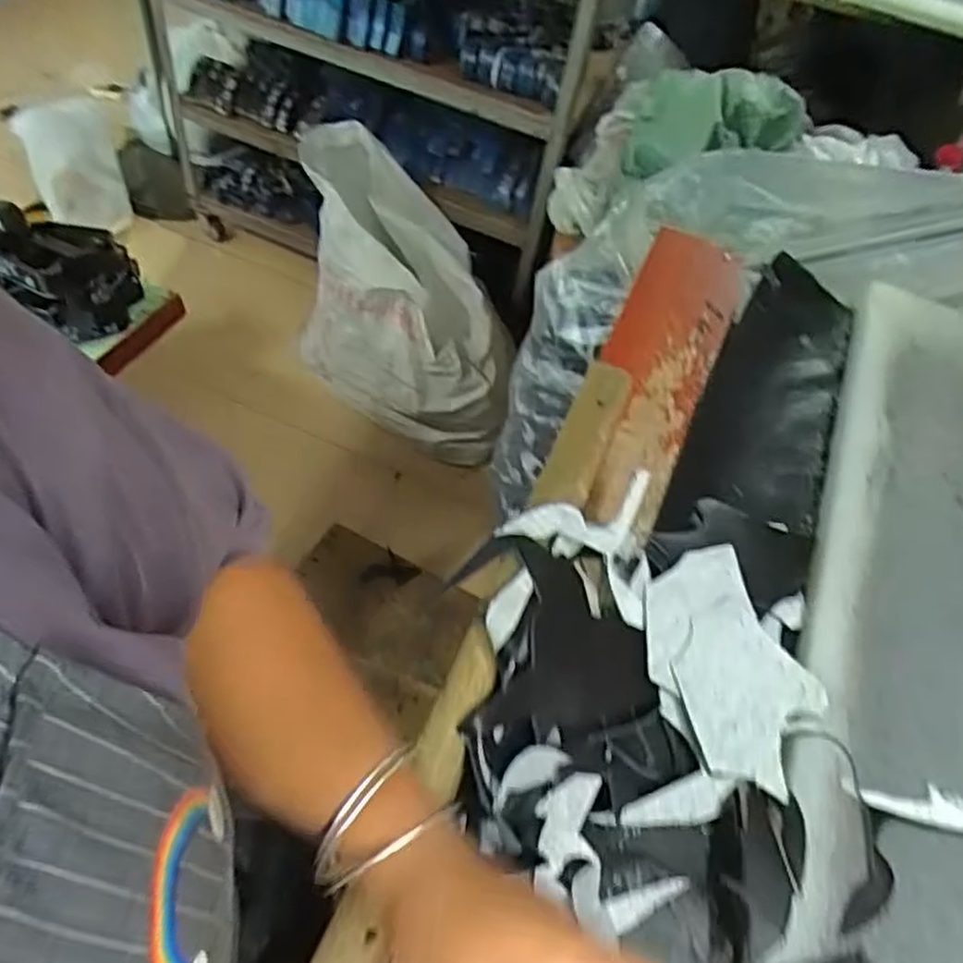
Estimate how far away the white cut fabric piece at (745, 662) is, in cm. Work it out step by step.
Opposite edges: (647, 586), (787, 802)
True span ≈ 18.8 cm
Span in the image = sqrt((787 - 647)^2 + (802 - 586)^2) = 257 px
Focal length ≈ 730 px
Distance from the camera = focal length * true span / span in the image = 730 * 18.8 / 257 = 53.4 cm
